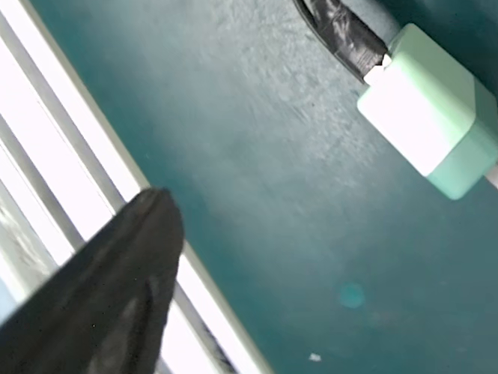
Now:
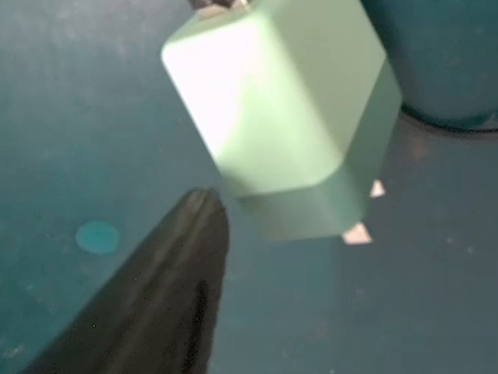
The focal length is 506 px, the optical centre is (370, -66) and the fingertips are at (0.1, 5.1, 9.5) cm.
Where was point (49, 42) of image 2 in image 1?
[265, 187]
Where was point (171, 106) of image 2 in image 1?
[343, 191]
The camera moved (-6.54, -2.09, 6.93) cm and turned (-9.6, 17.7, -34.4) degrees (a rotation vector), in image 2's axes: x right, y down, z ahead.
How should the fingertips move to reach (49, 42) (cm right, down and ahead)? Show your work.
In image 1: (265, 187)
Lens distortion: small, but non-square pixels can throw off triangulation
Depth ~ 13.3 cm
Right of the camera ~ -8.5 cm
Down from the camera ~ 2.7 cm
From the fingertips = (right, down, depth) - fingertips = (-8.5, 2.7, 13.3) - (0.1, 5.1, 9.5) = (-8.6, -2.4, 3.8) cm
Between the fingers? no
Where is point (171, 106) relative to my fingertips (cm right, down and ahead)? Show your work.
In image 1: (343, 191)
Lens distortion: small, but non-square pixels can throw off triangulation
Depth ~ 14.0 cm
Right of the camera ~ -5.6 cm
Down from the camera ~ 4.4 cm
From the fingertips = (right, down, depth) - fingertips = (-5.6, 4.4, 14.0) - (0.1, 5.1, 9.5) = (-5.7, -0.7, 4.5) cm
Between the fingers? no
